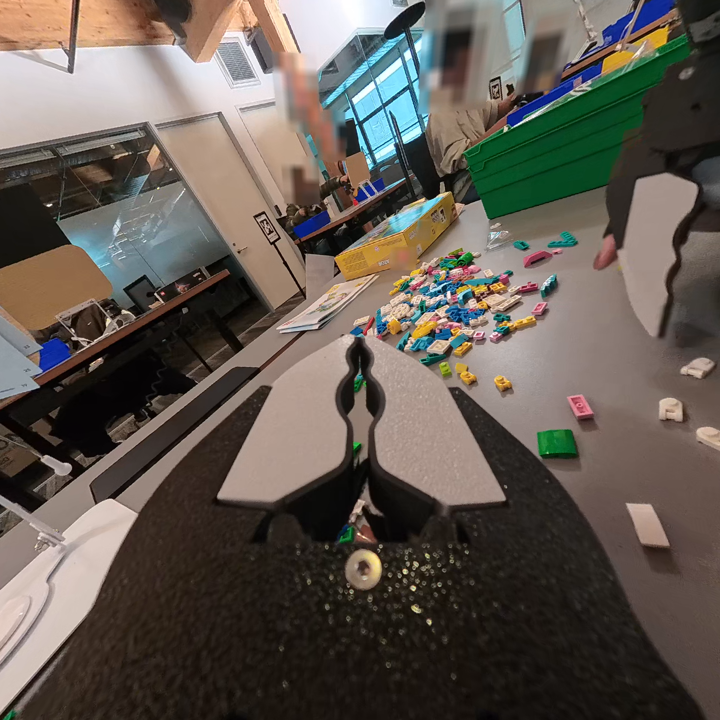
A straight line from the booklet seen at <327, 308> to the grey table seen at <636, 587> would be 52.7 cm long.
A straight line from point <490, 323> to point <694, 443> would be 17.6 cm long.
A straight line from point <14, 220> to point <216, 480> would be 166.7 cm long.
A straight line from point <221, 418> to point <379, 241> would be 43.4 cm long.
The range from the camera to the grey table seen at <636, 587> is 11.1 cm.
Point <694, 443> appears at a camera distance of 13.9 cm.
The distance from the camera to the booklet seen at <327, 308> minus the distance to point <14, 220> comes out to -50.8 cm.
